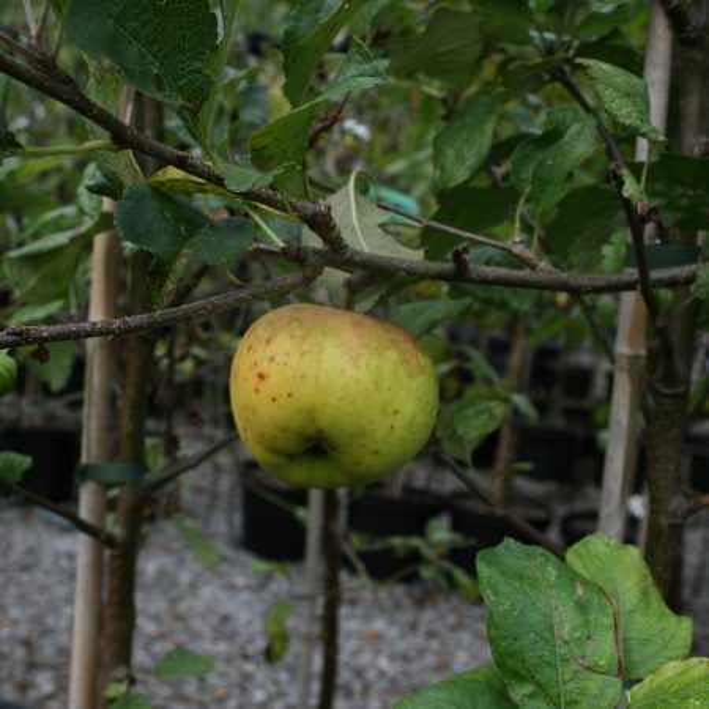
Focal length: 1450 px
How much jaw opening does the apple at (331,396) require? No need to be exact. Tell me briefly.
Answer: Best guess: 8 centimeters.
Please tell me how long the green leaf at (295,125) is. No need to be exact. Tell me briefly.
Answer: 7 centimeters end to end.
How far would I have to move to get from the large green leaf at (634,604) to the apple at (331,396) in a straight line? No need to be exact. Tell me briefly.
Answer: Straight line: 13 centimeters.
